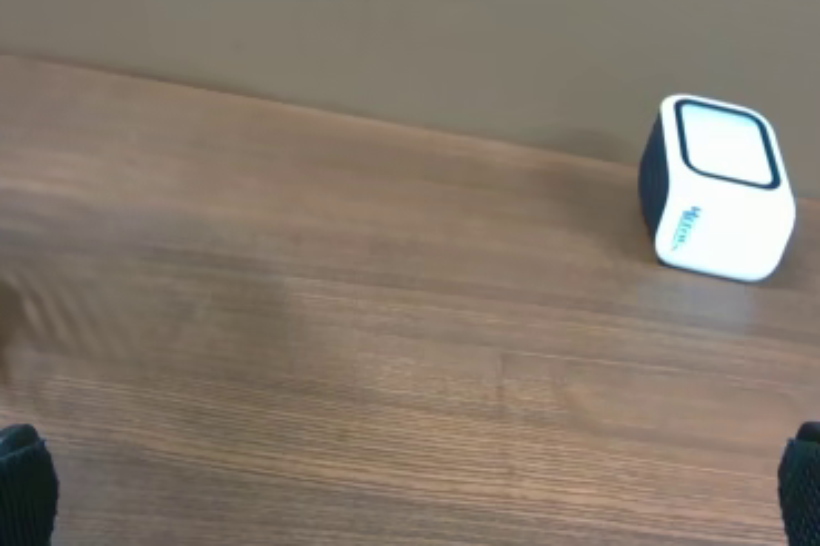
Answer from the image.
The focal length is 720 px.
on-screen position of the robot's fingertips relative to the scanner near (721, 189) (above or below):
Below.
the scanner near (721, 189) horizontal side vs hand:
Right.
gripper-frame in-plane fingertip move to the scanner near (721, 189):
0.20 metres to the right and 0.13 metres down.
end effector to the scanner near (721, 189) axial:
0.37 metres.
